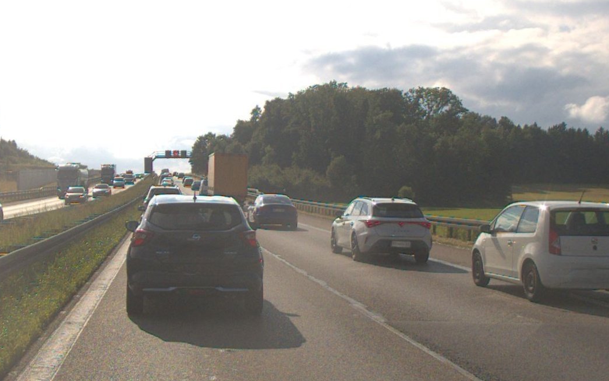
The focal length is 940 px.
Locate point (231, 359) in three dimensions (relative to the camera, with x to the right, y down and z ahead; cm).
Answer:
(-68, 151, 879)

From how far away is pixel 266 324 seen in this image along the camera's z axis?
11029mm

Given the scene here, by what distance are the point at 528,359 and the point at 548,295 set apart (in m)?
5.44

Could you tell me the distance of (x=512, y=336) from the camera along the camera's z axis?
10.9 metres

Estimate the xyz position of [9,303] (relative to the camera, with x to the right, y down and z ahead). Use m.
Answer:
(-3.27, 1.19, 10.21)

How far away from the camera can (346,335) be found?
408 inches

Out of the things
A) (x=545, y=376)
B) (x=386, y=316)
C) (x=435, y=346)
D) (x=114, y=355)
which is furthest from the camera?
(x=386, y=316)

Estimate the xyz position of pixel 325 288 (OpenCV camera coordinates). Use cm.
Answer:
(34, 154, 1559)

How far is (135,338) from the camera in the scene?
388 inches

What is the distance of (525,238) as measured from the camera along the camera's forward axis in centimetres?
1499

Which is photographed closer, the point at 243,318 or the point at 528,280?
the point at 243,318

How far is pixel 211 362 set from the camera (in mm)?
8516

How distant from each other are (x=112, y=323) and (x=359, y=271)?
29.1 feet

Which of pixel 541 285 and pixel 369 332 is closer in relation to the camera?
pixel 369 332

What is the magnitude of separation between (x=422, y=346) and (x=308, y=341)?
118cm

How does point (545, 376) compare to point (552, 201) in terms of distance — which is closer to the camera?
point (545, 376)

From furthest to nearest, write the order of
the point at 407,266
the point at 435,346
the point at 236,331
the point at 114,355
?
the point at 407,266, the point at 236,331, the point at 435,346, the point at 114,355

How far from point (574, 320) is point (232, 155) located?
58.8 metres

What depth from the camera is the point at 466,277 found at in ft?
60.7

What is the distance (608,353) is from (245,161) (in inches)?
2415

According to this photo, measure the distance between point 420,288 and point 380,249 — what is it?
5.40 meters

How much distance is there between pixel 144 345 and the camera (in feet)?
31.0

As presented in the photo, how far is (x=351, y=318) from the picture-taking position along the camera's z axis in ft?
38.5
